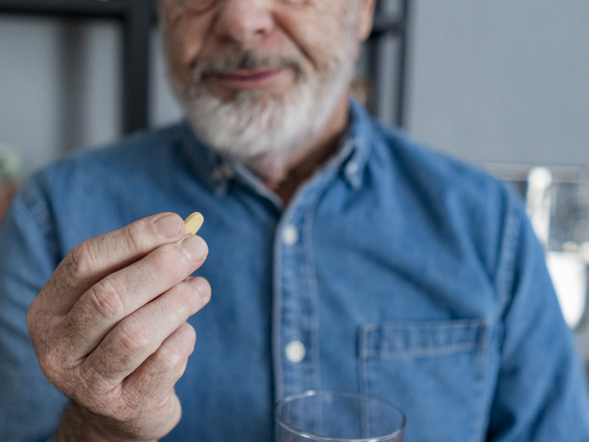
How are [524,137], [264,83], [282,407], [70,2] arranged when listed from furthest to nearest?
1. [524,137]
2. [70,2]
3. [264,83]
4. [282,407]

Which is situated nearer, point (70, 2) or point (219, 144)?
point (219, 144)

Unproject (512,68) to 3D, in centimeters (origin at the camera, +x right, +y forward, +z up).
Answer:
(40, 136, 28)

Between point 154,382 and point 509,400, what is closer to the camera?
point 154,382

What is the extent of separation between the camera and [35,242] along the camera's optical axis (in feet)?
2.41

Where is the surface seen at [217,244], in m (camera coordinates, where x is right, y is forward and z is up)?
(-0.08, 0.76, -0.02)

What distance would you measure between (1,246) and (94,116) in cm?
56

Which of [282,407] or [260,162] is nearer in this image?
[282,407]

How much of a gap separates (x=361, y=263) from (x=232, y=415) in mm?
210

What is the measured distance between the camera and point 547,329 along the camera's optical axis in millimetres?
806

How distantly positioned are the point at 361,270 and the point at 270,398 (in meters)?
0.17

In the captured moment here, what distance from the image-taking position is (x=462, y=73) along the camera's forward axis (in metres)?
1.37

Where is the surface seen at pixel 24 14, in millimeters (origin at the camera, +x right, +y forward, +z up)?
(-421, 1157, 321)

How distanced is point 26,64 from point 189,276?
91cm

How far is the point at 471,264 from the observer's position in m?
0.79

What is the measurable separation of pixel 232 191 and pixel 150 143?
0.12 metres

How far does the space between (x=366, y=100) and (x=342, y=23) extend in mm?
490

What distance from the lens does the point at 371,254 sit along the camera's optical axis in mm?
785

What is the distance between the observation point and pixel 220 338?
73 cm

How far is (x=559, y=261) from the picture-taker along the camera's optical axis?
53.4 inches

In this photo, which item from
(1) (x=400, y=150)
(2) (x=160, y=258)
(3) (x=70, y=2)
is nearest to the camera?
(2) (x=160, y=258)

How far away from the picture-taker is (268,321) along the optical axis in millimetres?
736

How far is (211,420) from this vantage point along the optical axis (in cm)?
71
